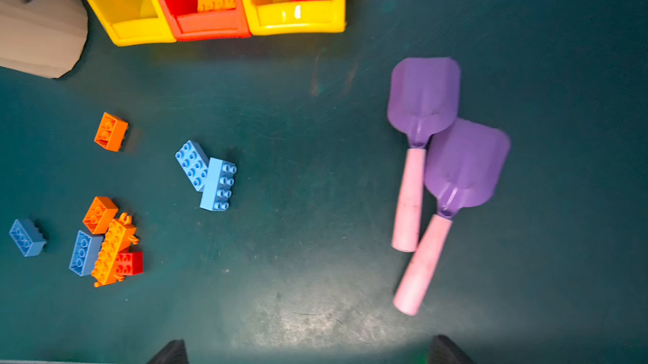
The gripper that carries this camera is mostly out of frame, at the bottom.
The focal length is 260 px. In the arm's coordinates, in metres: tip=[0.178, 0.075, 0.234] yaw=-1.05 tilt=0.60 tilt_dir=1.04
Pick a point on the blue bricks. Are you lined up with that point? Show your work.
Blue bricks: pixel (206, 175)
Going straight down, the gripper lands at: (355, 260)
Offset right in the picture ≈ -0.185 m
Offset up in the picture ≈ 0.100 m
Picture right, in the arm's axes = (cos(yaw), sin(yaw)) = (cos(-1.05), sin(-1.05)) = (0.498, -0.867)
Picture up, in the arm's axes = (-sin(yaw), cos(yaw)) = (0.867, 0.498)
Move = offset right · picture right + offset up · picture up = -0.185 · (0.498, -0.867) + 0.100 · (0.867, 0.498) = (-0.005, 0.210) m
Target = tip + move = (0.178, 0.075) + (-0.005, 0.210) = (0.173, 0.285) m
Length of the move = √((-0.005)² + 0.210²) = 0.210 m
Lined up (within 0.02 m)? 0.210 ≥ 0.02, so no
